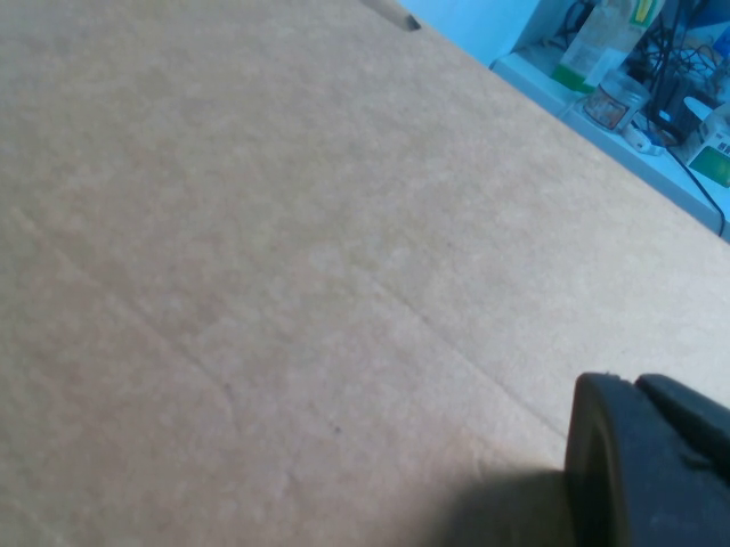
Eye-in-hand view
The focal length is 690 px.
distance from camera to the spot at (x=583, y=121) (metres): 1.41
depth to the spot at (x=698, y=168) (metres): 1.26
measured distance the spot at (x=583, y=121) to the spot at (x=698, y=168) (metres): 0.25
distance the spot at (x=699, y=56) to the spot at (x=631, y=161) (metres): 0.50
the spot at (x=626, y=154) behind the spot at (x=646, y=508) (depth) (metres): 1.24
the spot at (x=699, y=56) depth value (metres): 1.62
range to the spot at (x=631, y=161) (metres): 1.31
